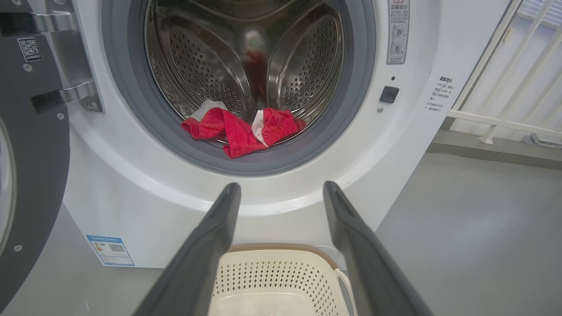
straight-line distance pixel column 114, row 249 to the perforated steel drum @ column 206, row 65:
509 millimeters
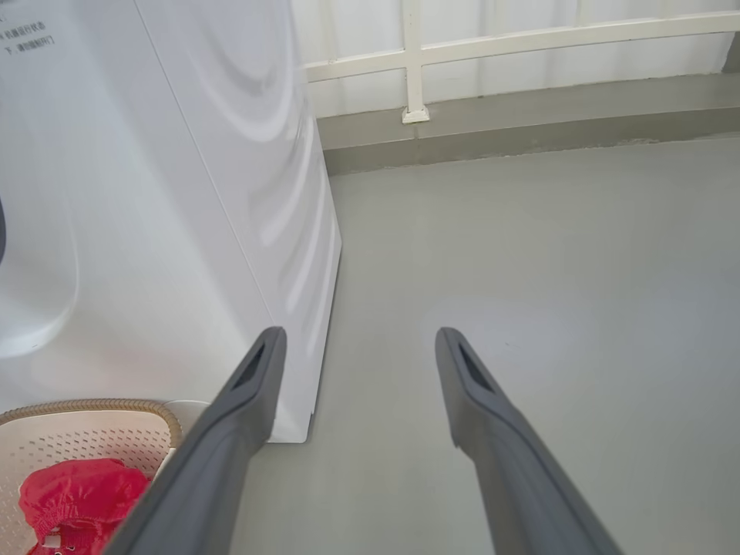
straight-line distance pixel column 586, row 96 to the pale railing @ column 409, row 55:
507 millimeters
